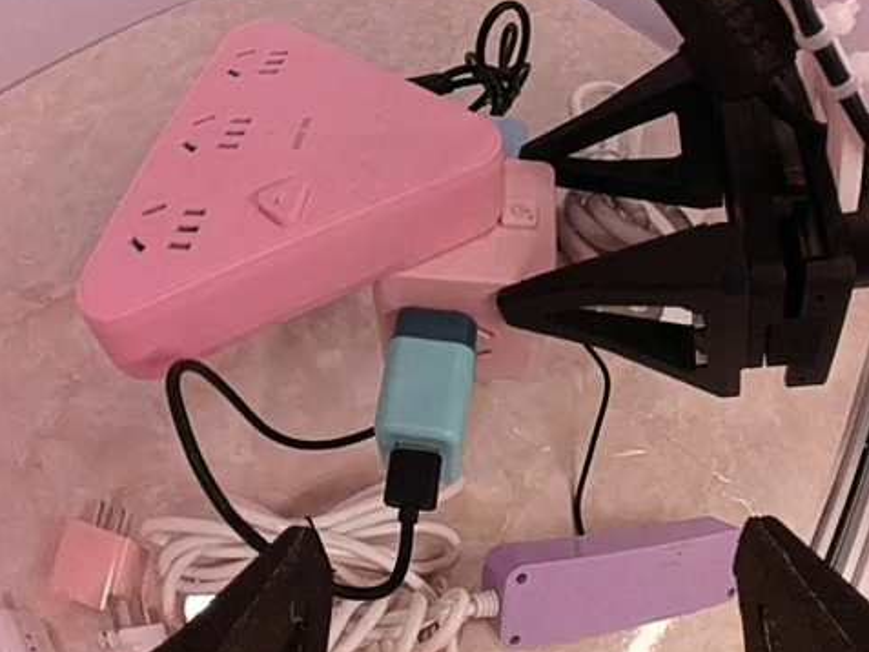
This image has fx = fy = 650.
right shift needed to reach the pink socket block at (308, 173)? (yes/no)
no
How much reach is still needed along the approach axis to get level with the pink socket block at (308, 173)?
108 millimetres or so.
